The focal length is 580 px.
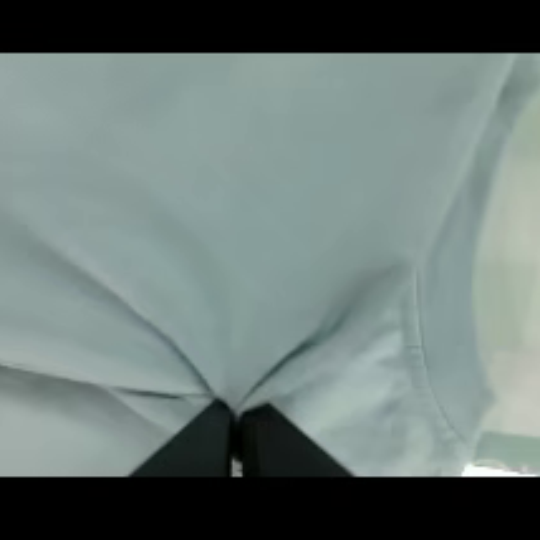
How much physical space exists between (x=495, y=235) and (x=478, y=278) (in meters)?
0.02

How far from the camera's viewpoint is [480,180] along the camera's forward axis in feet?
0.77

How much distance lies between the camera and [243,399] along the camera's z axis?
7.48 inches

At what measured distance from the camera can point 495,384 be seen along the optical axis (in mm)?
261

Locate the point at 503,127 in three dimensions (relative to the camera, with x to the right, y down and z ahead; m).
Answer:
(0.087, -0.053, 0.225)

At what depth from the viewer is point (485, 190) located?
0.772 feet

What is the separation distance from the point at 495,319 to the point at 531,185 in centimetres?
5.7

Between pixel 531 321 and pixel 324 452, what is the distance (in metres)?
0.14

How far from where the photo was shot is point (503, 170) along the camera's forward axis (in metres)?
0.23

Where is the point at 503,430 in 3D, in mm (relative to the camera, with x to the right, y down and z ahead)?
(106, 73, 268)

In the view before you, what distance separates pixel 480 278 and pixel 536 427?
76mm

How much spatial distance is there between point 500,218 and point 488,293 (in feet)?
0.11

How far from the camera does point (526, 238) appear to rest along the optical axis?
236mm

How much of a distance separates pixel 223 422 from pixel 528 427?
0.548 ft

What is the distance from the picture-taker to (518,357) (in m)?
0.26

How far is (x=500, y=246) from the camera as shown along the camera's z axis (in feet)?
0.79

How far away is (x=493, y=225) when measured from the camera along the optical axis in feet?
0.78

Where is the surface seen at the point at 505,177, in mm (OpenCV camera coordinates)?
(90, -35, 231)
